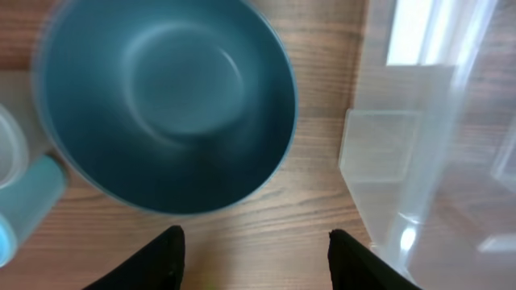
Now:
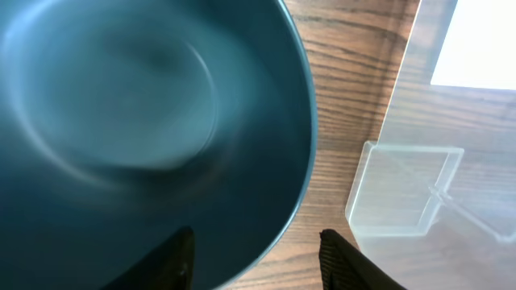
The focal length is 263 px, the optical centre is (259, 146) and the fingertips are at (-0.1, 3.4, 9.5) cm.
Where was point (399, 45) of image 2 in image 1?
[361, 41]
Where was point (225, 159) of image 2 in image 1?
[248, 125]
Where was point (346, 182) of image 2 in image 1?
[336, 141]
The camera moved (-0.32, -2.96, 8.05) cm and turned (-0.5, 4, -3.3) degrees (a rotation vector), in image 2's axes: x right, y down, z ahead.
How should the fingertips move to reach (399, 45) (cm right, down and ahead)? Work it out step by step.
In image 1: (361, 41)
Lens distortion: small
Corrected for the turn = (361, 41) rotated by (0.5, -4, 3.3) degrees = (346, 46)
Shift in x = 346 - 399 = -53 px
Pixels from centre = 346 - 259 = 87 px
Depth = (focal length * move right - pixels from centre * move ahead) / shift = (263 * (-0.32) - 87 * 8.05) / (-53) = (-84.16 - 700.35) / (-53) = -784.51 / (-53) = 14.8 cm
Right of the camera = (x - centre x) * depth / focal length = (399 - 259) * 14.8 / 263 = 7.9 cm
Down from the camera = (y - centre y) * depth / focal length = (45 - 146) * 14.8 / 263 = -5.7 cm
Offset = (right, down, depth) - fingertips = (7.9, -5.7, 14.8) - (-0.1, 3.4, 9.5) = (8.0, -9.1, 5.3) cm
Is that point where the fingertips would close? no
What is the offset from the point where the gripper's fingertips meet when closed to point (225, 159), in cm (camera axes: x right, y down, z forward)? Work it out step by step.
In image 1: (248, 125)
Lens distortion: small
Corrected for the turn = (248, 125) rotated by (0.5, -4, 3.3) degrees = (231, 121)
Shift in y = 121 - 159 = -38 px
Pixels from centre = 121 - 146 = -25 px
Depth = (focal length * move down - pixels from centre * move ahead) / shift = (263 * (-2.96) - (-25) * 8.05) / (-38) = (-778.48 - (-201.25)) / (-38) = -577.23 / (-38) = 15.2 cm
Right of the camera = (x - centre x) * depth / focal length = (225 - 259) * 15.2 / 263 = -2.0 cm
Down from the camera = (y - centre y) * depth / focal length = (159 - 146) * 15.2 / 263 = 0.8 cm
Offset = (right, down, depth) - fingertips = (-2.0, 0.8, 15.2) - (-0.1, 3.4, 9.5) = (-1.9, -2.6, 5.7) cm
Is that point where the fingertips would close? no
